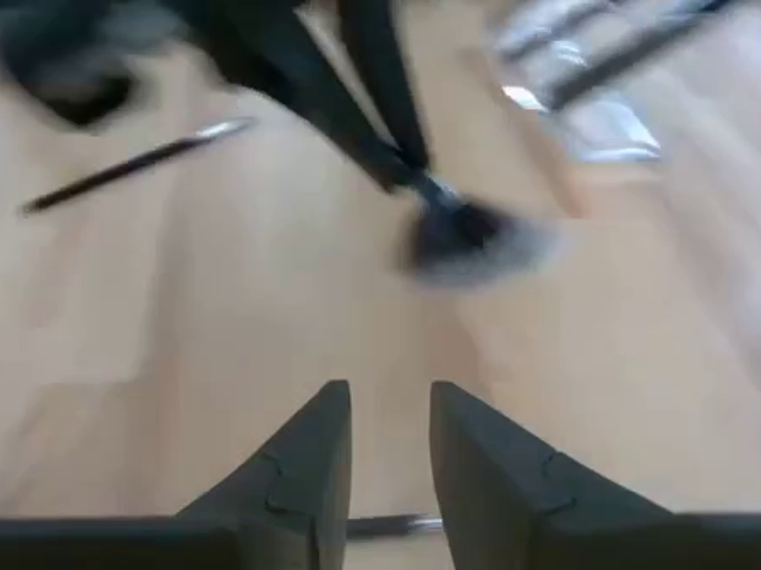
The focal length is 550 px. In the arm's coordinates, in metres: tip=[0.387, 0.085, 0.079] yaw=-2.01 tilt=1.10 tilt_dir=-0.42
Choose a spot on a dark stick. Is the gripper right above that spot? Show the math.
Dark stick: pixel (219, 130)
Where the gripper would land: (382, 561)
Offset right in the picture ≈ -0.090 m
Offset up in the picture ≈ 0.253 m
Picture right, in the arm's axes = (cos(yaw), sin(yaw)) = (cos(-2.01), sin(-2.01)) = (-0.425, -0.905)
Picture up, in the arm's axes = (-sin(yaw), cos(yaw)) = (0.905, -0.425)
Move = offset right × picture right + offset up × picture up = -0.090 × (-0.425, -0.905) + 0.253 × (0.905, -0.425) = (0.267, -0.026) m
New position = tip + move = (0.387, 0.085) + (0.267, -0.026) = (0.654, 0.059) m
Length of the move = √(0.267² + (-0.026)²) = 0.268 m
Lined up (within 0.02 m)? 0.268 ≥ 0.02, so no
